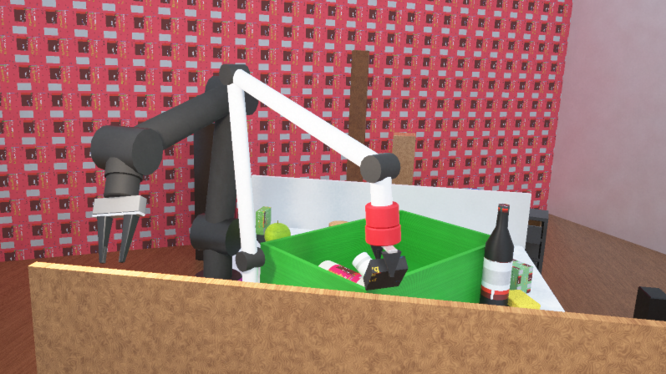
(1) So how far is the box at (262, 219) from the bottle at (497, 262)?
Solution: Approx. 73 cm
(2) How far into the scene is the surface at (563, 327), counting from the camera?
Solution: Approx. 77 cm
(3) camera to the bottle at (497, 262) distance pls
Solution: Approx. 144 cm
(4) How far off is the box at (262, 219) from whoever took this picture?
Solution: Approx. 171 cm
(5) Which one is farther, camera-wise: the surface at (366, 315) or the surface at (258, 233)?
Solution: The surface at (258, 233)
(6) What depth does the camera see the surface at (314, 256) at?
Solution: Approx. 159 cm
(7) Out of the surface at (347, 277) and the surface at (374, 285), which is closer in?
Solution: The surface at (374, 285)
(8) More than 170 cm between the camera and the surface at (417, 280)?
Solution: No
